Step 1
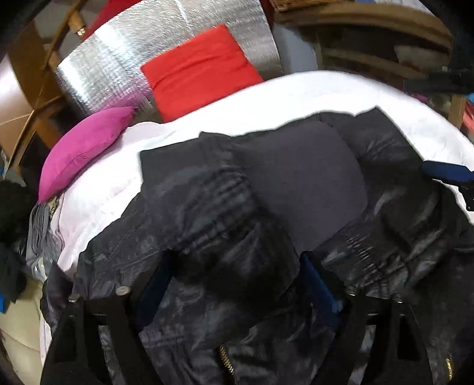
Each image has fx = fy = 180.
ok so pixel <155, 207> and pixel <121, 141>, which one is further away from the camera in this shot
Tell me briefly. pixel <121, 141>
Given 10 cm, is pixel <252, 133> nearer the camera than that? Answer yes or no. no
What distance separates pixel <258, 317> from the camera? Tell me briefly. About 10.4 cm from the camera.
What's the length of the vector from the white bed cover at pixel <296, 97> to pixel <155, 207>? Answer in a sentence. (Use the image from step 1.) It comes to 37.4 cm.
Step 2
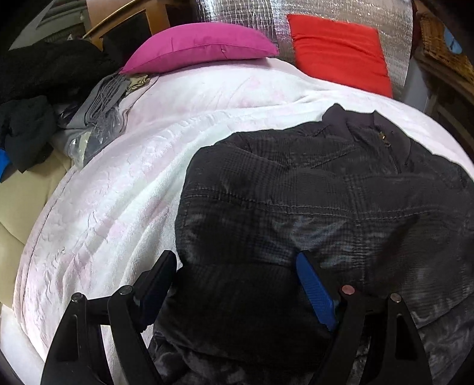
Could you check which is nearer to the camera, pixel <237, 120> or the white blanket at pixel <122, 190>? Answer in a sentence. It looks like the white blanket at pixel <122, 190> is nearer.
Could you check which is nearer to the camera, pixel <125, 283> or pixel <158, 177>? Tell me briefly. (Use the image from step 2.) Looks like pixel <125, 283>.
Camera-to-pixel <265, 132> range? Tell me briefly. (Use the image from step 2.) 22.8 cm.
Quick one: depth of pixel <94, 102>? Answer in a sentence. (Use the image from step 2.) I'd estimate 31.7 cm.
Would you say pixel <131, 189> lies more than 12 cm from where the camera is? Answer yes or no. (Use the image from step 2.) yes
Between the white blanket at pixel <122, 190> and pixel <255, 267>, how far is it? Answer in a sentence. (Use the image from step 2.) I'd say 21.6 cm.
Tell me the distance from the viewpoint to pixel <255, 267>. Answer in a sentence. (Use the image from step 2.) I'd estimate 11.6 cm.
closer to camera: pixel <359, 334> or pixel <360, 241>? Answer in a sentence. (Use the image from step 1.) Pretty sure it's pixel <359, 334>.
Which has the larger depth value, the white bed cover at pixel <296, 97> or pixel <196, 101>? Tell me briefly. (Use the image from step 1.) Probably pixel <196, 101>.
